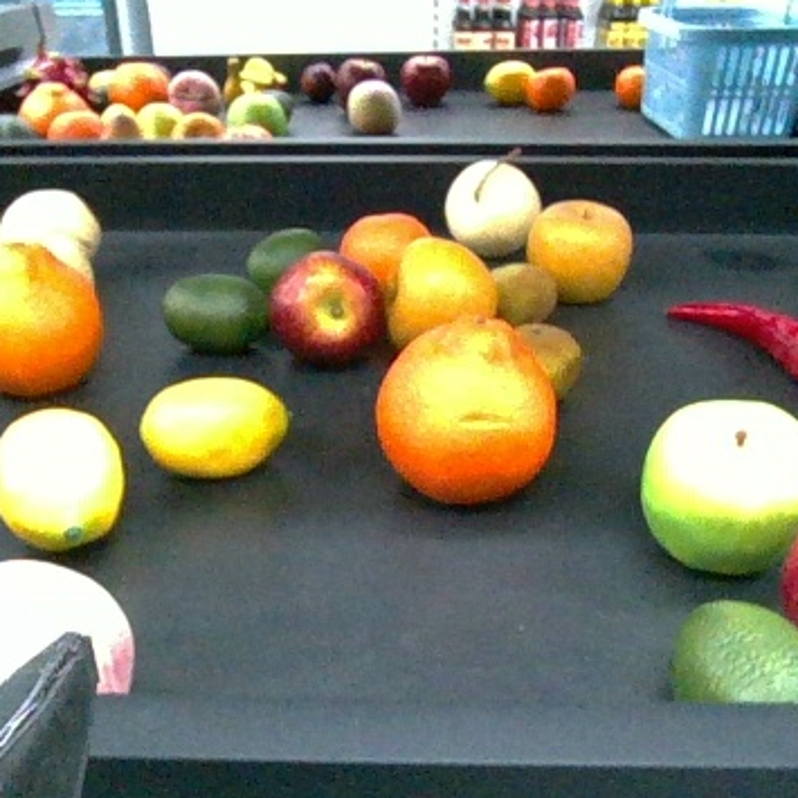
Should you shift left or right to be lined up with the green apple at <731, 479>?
For the green apple at <731, 479>, it's right.
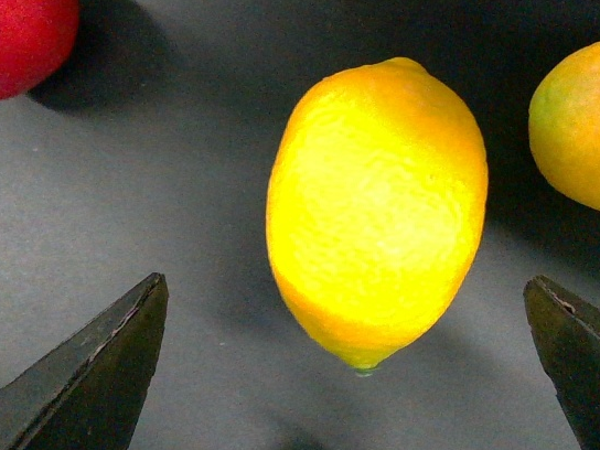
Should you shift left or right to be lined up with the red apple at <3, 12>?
For the red apple at <3, 12>, it's left.
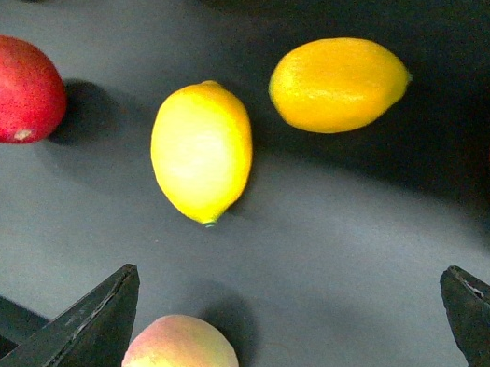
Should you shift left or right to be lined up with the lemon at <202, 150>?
For the lemon at <202, 150>, it's left.
